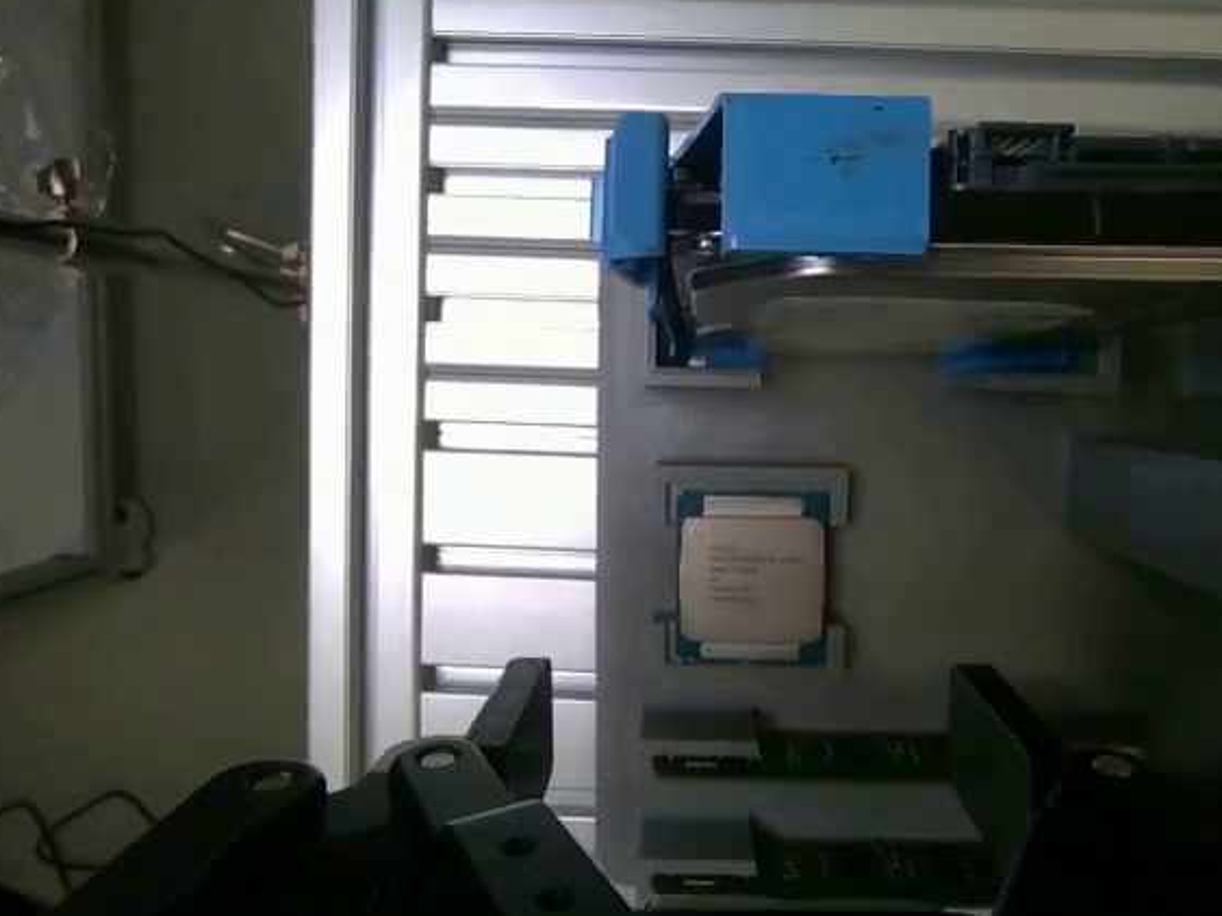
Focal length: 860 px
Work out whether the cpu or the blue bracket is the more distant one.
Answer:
The cpu is the farther one.
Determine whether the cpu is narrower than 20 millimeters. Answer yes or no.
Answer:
no
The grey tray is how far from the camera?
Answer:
261 millimeters from the camera.
